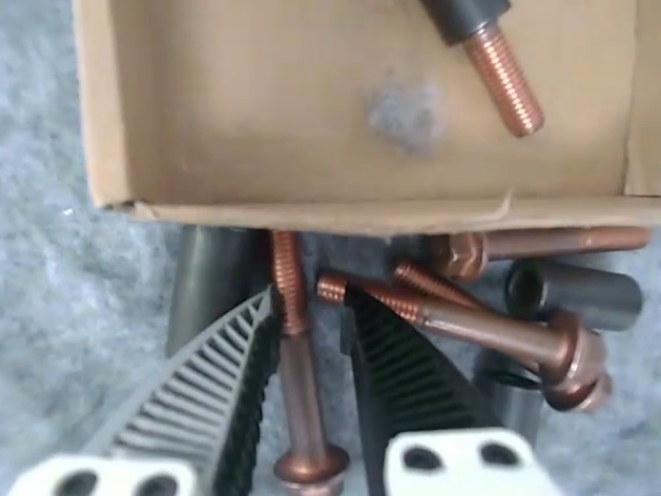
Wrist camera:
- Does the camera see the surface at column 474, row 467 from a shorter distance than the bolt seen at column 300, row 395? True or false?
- True.
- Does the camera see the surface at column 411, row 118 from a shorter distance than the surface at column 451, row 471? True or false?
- False.
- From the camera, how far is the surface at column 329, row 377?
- Roughly 5.2 inches.
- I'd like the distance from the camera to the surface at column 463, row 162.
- Around 5.3 inches.
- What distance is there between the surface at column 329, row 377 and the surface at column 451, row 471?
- Just about 2.6 inches.
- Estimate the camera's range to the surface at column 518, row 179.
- It's roughly 5.5 inches from the lens.
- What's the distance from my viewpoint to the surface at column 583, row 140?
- Approximately 5.7 inches.
